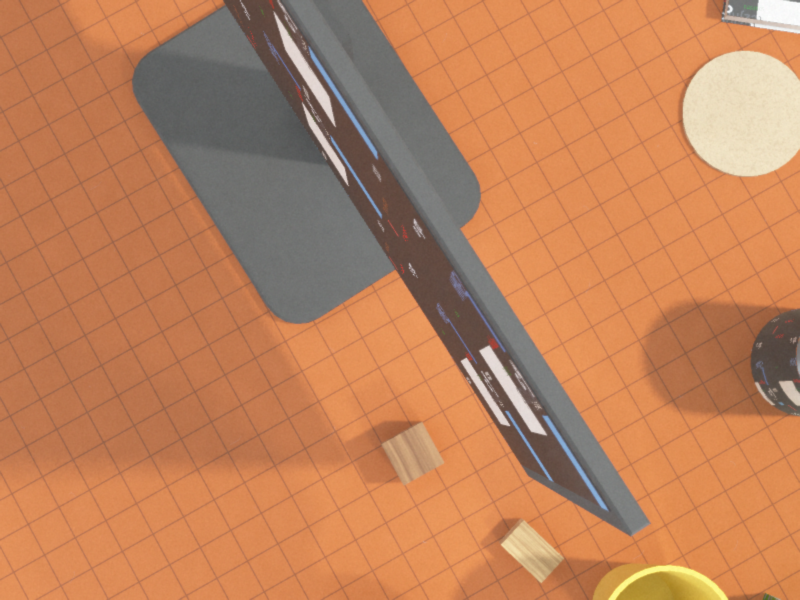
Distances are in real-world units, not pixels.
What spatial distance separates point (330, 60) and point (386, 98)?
462mm

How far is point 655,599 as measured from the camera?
871mm

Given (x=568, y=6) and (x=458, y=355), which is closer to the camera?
(x=458, y=355)

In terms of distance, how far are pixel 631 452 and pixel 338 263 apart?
0.239m

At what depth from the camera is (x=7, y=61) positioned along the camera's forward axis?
90.1cm

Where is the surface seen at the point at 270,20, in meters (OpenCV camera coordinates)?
(-0.053, -0.115, 0.529)

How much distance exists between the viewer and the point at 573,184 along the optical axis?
0.896 metres

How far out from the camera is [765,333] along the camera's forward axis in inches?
34.07

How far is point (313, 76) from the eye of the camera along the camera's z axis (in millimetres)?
497

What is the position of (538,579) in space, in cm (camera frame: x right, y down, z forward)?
(9.3, 18.7, 85.8)

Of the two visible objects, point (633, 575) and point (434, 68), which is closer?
point (633, 575)

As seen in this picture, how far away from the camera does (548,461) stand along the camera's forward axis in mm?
543

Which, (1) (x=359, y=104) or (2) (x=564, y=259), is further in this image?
(2) (x=564, y=259)

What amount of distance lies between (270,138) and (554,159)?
198 millimetres

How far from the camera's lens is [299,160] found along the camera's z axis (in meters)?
0.887

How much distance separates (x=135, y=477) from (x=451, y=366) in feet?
0.753

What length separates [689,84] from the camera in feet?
2.949
